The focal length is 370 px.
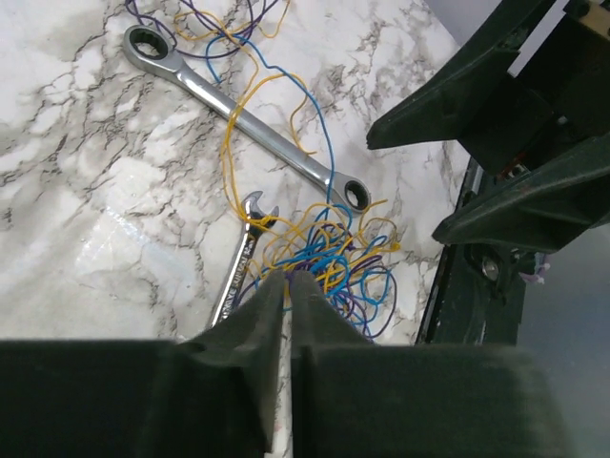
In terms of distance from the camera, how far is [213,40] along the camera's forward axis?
12.26 inches

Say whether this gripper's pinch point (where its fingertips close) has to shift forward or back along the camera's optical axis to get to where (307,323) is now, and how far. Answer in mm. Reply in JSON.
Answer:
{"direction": "back", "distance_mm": 59}

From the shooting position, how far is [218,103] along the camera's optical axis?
285 millimetres

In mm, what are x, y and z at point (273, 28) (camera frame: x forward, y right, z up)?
(360, -33, 199)

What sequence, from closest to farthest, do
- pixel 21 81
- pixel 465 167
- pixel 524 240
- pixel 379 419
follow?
pixel 379 419 < pixel 524 240 < pixel 21 81 < pixel 465 167

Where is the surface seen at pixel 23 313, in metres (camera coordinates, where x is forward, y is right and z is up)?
(0.184, -0.142, -0.040)

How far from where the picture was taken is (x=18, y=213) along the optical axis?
196mm

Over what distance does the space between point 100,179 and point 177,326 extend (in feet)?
0.33

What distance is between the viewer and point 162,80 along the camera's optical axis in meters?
0.27

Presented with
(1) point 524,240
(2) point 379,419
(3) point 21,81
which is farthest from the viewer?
(3) point 21,81

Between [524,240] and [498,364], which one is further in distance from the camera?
[524,240]

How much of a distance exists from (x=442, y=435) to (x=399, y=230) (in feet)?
1.16

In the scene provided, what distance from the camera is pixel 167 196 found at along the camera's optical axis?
246 mm

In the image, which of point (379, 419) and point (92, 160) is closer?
point (379, 419)

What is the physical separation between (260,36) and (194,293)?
0.815ft

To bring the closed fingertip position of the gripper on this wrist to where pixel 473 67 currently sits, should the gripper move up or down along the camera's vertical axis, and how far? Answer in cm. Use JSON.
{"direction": "up", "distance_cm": 10.6}

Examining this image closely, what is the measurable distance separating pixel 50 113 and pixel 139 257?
10.1 centimetres

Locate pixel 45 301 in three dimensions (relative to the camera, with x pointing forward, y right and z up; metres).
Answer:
(0.191, -0.136, -0.035)

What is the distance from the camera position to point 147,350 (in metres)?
0.03

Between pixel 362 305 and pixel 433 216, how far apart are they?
0.519ft

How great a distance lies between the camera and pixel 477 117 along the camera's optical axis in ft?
0.76

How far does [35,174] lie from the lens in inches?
8.13

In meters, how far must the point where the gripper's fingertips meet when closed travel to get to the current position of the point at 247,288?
0.12

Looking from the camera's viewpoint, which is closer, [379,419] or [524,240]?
[379,419]

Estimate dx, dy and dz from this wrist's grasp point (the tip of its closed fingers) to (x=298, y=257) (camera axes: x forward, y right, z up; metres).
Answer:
(0.140, 0.000, 0.001)

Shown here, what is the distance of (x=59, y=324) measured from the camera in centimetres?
19.1

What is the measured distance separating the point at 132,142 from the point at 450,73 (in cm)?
19.9
